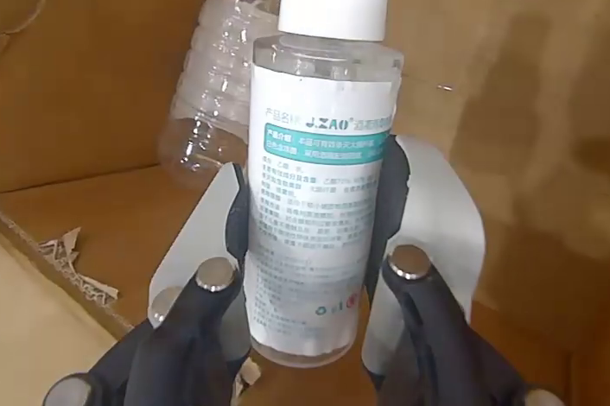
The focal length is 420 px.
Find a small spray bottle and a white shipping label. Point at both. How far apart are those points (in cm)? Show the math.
Small spray bottle: pixel (327, 79), depth ~ 9.9 cm
White shipping label: pixel (315, 133), depth ~ 10.3 cm
Difference in the image plane ~ 1.3 cm
Depth difference = 10.3 - 9.9 = 0.4 cm
Straight-line distance = sqrt(difference in the image plane**2 + depth difference**2) = sqrt(1.3**2 + 0.4**2) = 1.4 cm
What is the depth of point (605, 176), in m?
0.19
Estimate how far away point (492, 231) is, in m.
0.23
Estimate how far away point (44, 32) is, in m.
0.21
